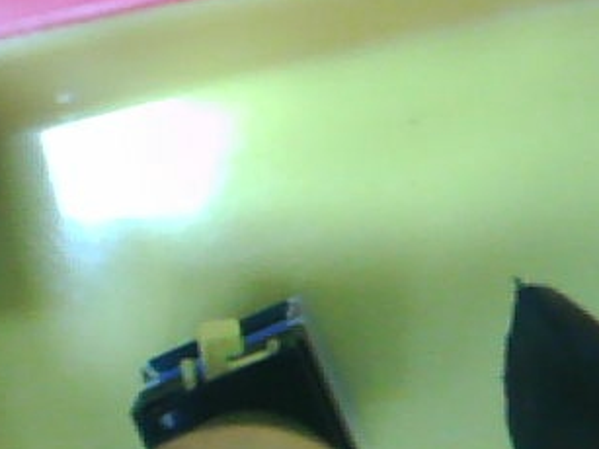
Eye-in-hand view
What distance separates the spot at (395, 276) from the camera?
=> 183 mm.
What distance separates the spot at (188, 153) from the camera?
=> 179 mm.
What distance separates the spot at (356, 55) from the camera?
=> 177 mm.
